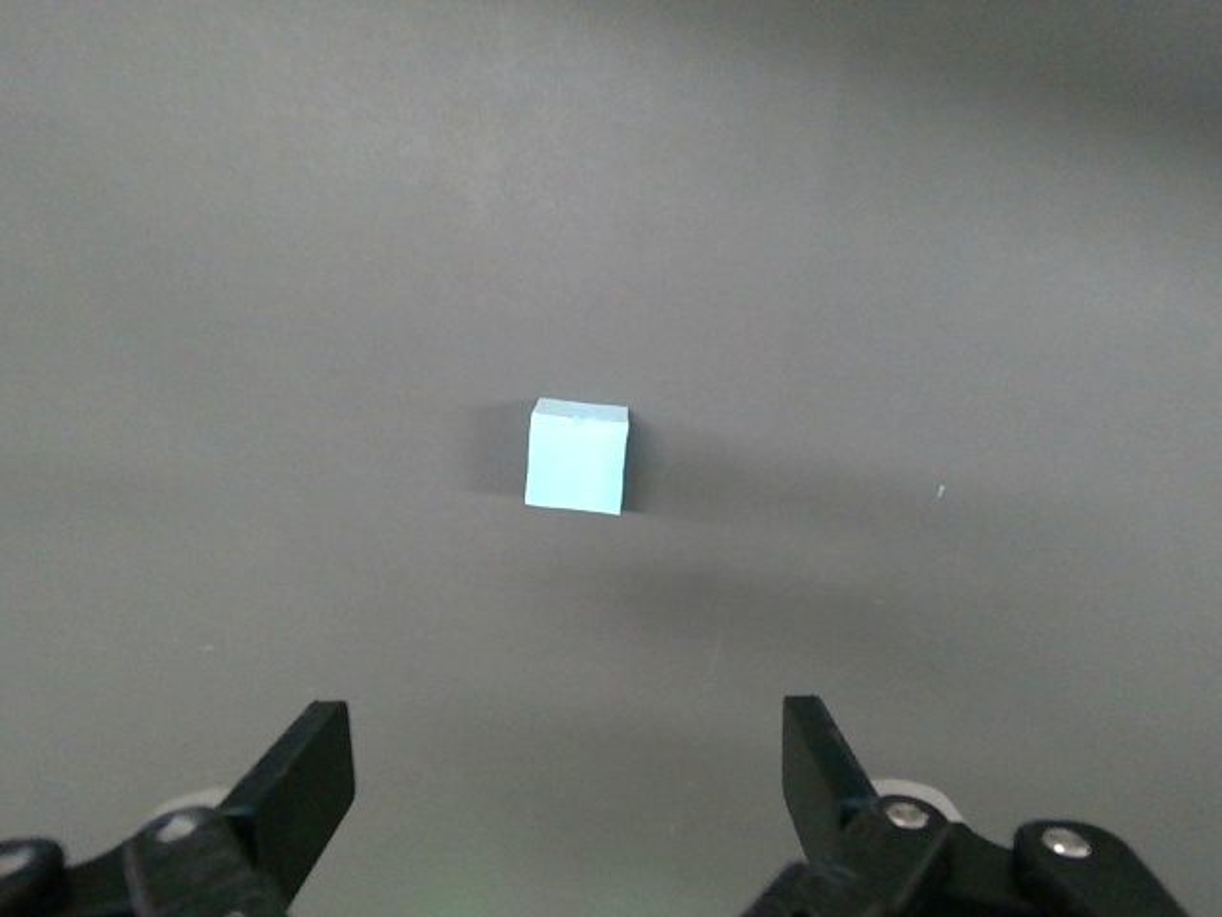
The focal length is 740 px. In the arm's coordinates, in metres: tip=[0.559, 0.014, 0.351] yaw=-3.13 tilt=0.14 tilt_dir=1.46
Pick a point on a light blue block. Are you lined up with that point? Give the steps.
Light blue block: pixel (579, 440)
Going straight down, the gripper lands at: (607, 462)
Error right in the image ~ -0.017 m
Error up in the image ~ 0.014 m
Image right, in the arm's axes = (cos(yaw), sin(yaw)) = (cos(-3.13), sin(-3.13)) = (-1.000, -0.012)
Image up, in the arm's axes = (-sin(yaw), cos(yaw)) = (0.012, -1.000)
Move = error right * image right + error up * image up = -0.017 * (-1.000, -0.012) + 0.014 * (0.012, -1.000) = (0.017, -0.014) m
Goal = tip + move = (0.559, 0.014) + (0.017, -0.014) = (0.576, 0.000) m
Length of the move = sqrt(0.017**2 + (-0.014)**2) = 0.022 m
Lined up (within 0.02 m)? 0.022 >= 0.02, so no
